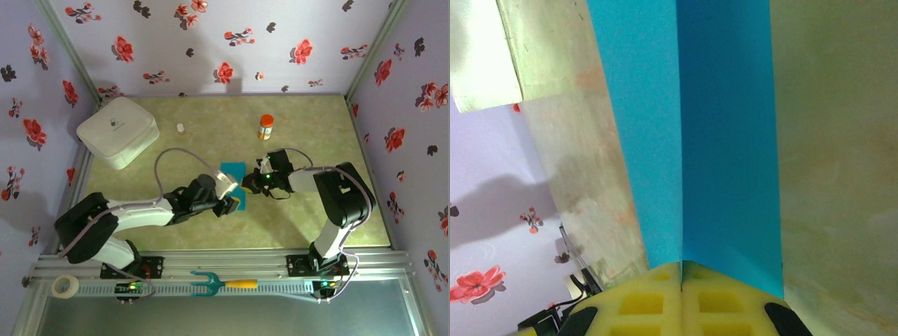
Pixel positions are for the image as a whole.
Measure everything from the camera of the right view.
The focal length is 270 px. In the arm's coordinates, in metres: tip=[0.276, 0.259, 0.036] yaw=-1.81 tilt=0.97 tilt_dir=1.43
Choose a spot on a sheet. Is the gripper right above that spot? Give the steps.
Sheet: at (725, 134)
Going straight down, the gripper lands at: (725, 248)
Error right in the picture ≈ -0.004 m
Error up in the picture ≈ 0.045 m
Picture right, in the arm's axes = (cos(yaw), sin(yaw)) = (cos(-1.81), sin(-1.81)) = (-0.237, -0.972)
Picture up, in the arm's axes = (-sin(yaw), cos(yaw)) = (0.972, -0.237)
Move = error right * picture right + error up * picture up = -0.004 * (-0.237, -0.972) + 0.045 * (0.972, -0.237) = (0.045, -0.007) m
Target = tip + move = (0.276, 0.259) + (0.045, -0.007) = (0.321, 0.252) m
Distance to move = sqrt(0.045^2 + (-0.007)^2) = 0.046 m
Lined up (within 0.02 m)? 0.046 >= 0.02, so no
